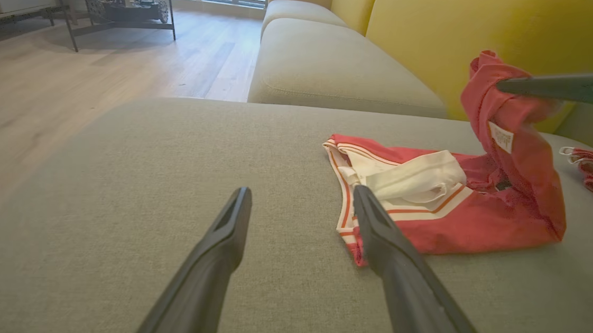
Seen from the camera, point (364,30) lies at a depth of 1629 mm.
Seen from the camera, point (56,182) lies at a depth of 273 mm.
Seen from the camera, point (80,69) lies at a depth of 1424 mm.
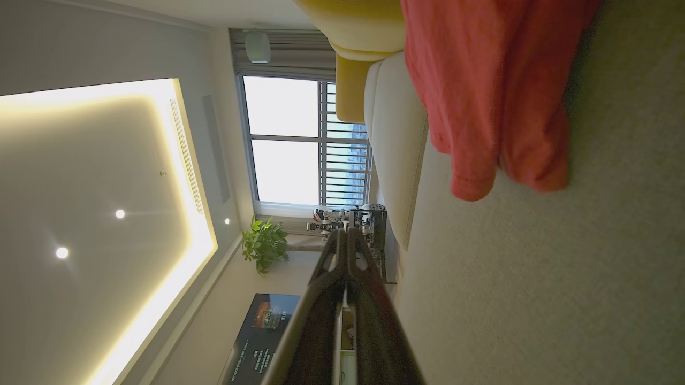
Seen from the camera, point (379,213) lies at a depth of 3123 mm.
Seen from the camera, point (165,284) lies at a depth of 2783 mm.
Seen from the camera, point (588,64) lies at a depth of 129 mm.
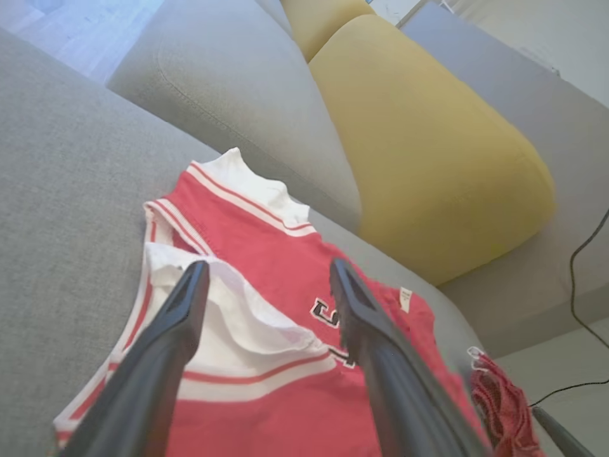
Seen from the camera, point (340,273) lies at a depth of 99 mm.
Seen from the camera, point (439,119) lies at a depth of 806 mm.
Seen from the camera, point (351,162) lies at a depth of 951 mm.
